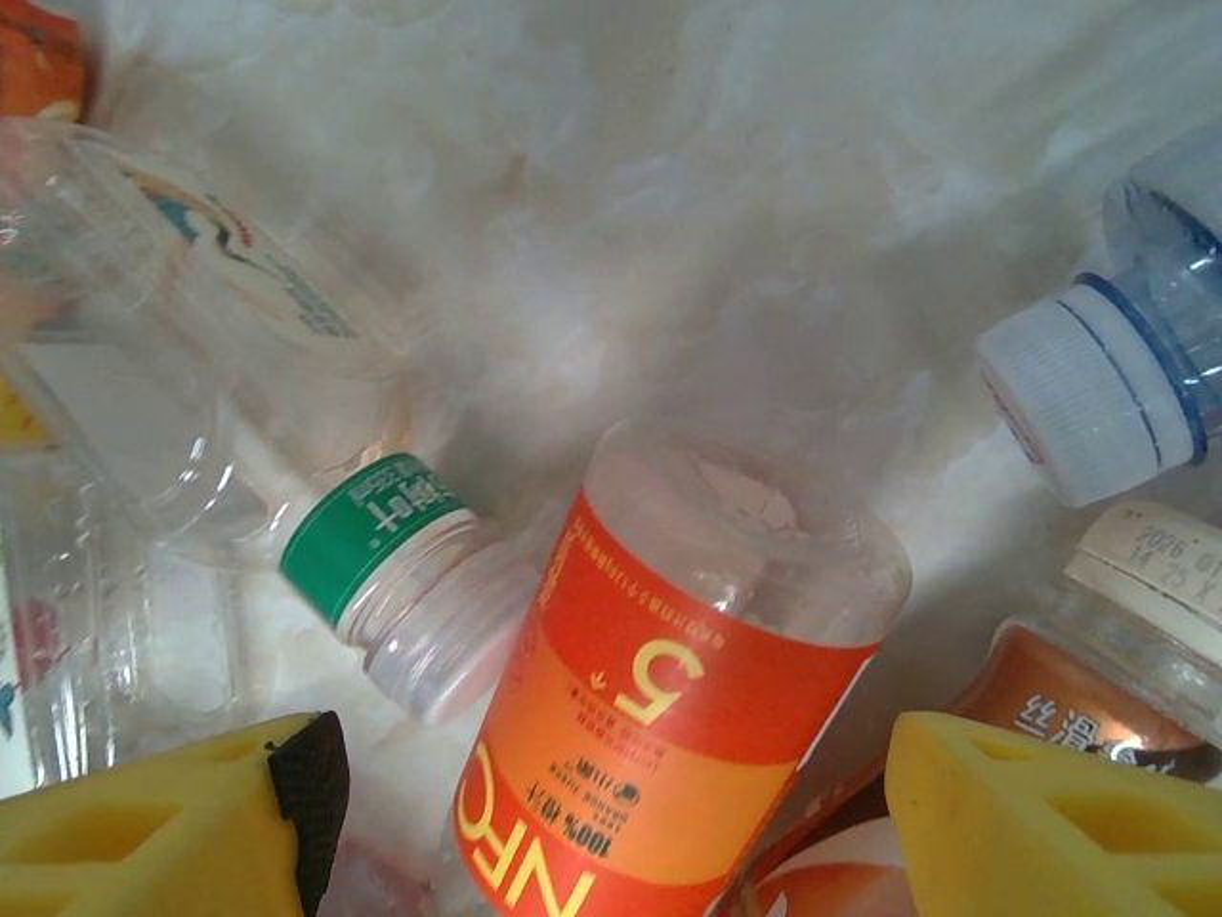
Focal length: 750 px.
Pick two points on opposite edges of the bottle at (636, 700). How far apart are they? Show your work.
True size ≈ 5.1 cm
Opposite edges: (515, 650), (797, 767)
Apparent size = √((797 - 515)² + (767 - 650)²) = 305 px
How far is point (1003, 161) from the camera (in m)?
0.14
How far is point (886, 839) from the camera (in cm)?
12.4
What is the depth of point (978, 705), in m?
0.13
